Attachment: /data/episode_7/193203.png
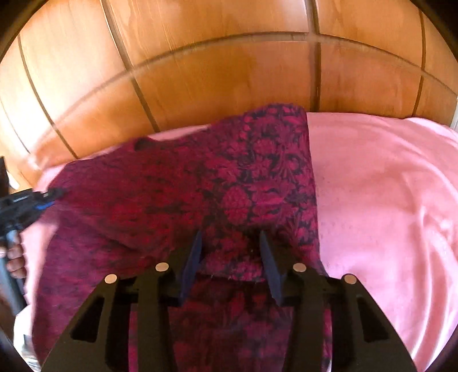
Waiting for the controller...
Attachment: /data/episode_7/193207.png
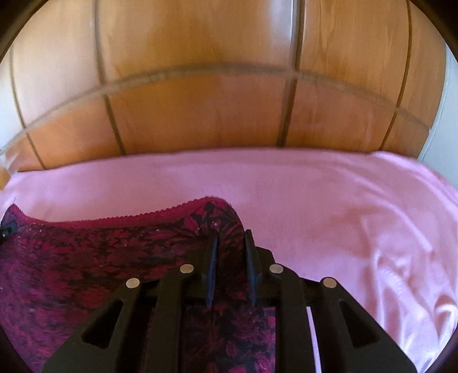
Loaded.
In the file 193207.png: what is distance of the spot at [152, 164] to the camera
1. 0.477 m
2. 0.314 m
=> 2
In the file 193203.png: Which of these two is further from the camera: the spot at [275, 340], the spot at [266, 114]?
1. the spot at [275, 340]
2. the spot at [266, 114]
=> 2
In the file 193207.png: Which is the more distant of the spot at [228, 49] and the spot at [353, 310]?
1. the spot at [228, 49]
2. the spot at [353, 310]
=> 1
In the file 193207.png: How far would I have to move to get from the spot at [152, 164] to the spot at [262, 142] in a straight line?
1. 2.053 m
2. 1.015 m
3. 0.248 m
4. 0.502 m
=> 3
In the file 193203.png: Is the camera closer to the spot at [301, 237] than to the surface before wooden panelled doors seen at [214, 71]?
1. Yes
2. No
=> 1
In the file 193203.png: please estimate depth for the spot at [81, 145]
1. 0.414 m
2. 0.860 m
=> 1
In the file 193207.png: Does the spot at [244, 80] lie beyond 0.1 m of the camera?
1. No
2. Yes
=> 2
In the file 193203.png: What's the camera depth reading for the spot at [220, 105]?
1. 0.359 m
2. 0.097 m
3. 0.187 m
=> 1
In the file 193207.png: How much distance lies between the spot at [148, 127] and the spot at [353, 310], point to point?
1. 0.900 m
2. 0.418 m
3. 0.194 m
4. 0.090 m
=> 2
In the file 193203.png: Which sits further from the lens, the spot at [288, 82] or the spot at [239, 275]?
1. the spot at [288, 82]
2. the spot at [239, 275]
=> 1
